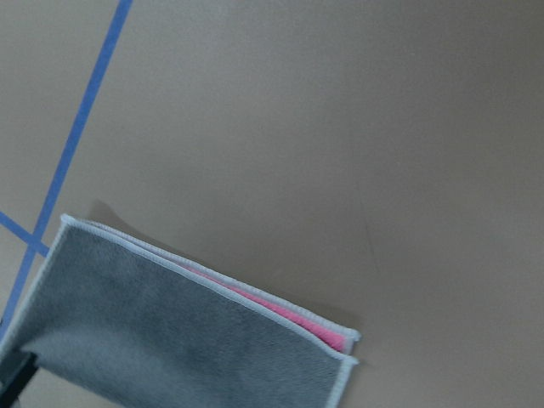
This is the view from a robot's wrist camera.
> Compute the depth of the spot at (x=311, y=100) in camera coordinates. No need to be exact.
about 10 inches
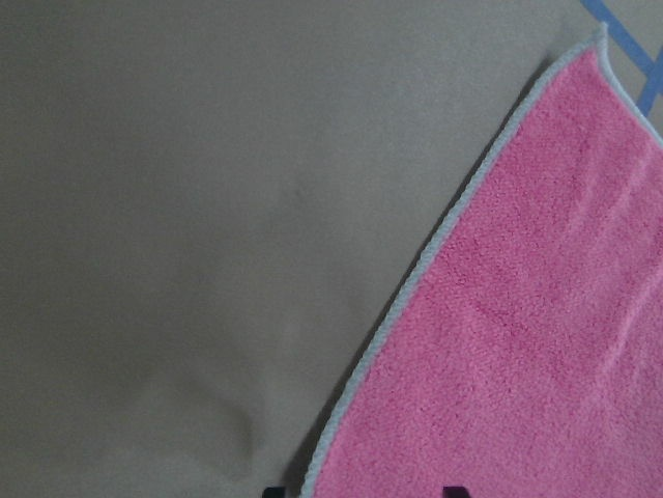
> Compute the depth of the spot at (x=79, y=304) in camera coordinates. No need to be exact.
about 6 inches
